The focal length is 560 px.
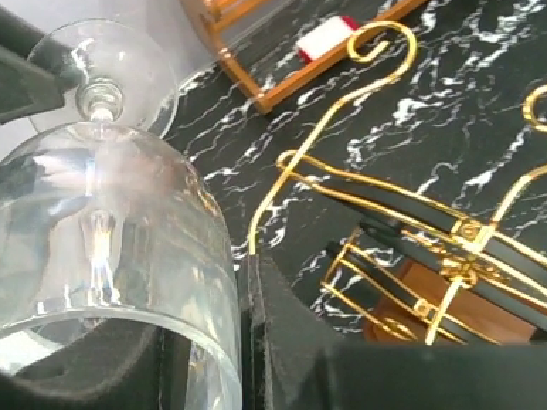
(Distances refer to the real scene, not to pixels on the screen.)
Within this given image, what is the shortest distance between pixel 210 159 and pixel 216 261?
606mm

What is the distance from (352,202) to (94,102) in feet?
0.56

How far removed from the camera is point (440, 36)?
2.332 feet

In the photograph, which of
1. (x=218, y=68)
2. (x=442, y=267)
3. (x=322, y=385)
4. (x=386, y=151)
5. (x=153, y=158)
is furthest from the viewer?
(x=218, y=68)

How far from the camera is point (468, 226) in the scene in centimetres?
29.6

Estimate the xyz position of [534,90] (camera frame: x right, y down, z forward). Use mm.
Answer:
(297, -131, 643)

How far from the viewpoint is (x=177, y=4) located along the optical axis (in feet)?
2.46

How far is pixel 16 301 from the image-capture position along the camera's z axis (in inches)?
3.91

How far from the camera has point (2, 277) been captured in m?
0.10

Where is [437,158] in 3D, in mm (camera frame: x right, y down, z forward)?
(185, -53, 639)

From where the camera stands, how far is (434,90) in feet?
2.23

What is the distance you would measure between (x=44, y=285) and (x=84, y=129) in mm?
54

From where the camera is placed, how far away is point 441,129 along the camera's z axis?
2.145 ft

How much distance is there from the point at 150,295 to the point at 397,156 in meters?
0.58

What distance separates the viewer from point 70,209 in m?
0.11

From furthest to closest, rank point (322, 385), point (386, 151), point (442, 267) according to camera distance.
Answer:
point (386, 151), point (442, 267), point (322, 385)

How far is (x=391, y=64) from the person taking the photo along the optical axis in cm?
71.1

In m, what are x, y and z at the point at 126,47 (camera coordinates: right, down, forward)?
(-0.064, -0.068, 0.239)

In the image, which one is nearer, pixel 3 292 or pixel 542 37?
pixel 3 292

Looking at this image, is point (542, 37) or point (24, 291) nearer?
point (24, 291)

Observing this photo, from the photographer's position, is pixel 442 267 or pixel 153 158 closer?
pixel 153 158

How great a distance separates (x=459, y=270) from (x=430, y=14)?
47.5 cm
